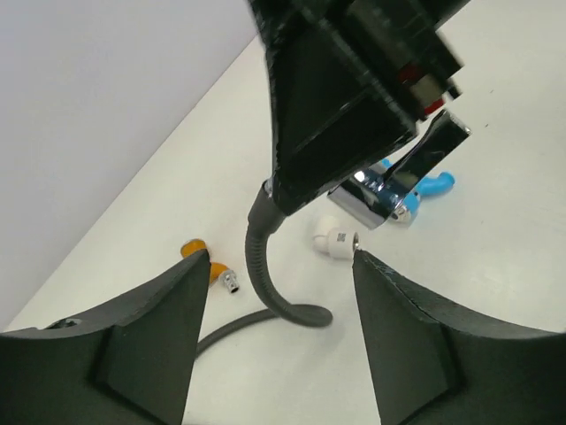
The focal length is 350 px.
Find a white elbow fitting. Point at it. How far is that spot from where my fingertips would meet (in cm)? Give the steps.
Where the fingertips would meet: at (281, 257), depth ≈ 14.9 cm
White elbow fitting: at (337, 241), depth ≈ 41.7 cm
Ahead = object depth − fingertip depth = 41.7 − 14.9 = 26.8 cm
Right of the fingertips ≈ 6.4 cm
Down from the fingertips ≈ 1.1 cm
Straight-line distance = √(ahead² + right² + down²) = √(26.8² + 6.4² + 1.1²) = 27.6 cm
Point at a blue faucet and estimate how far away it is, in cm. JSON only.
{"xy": [431, 186], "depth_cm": 42.0}
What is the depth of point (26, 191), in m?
0.567
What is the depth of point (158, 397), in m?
0.091
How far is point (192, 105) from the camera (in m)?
0.730
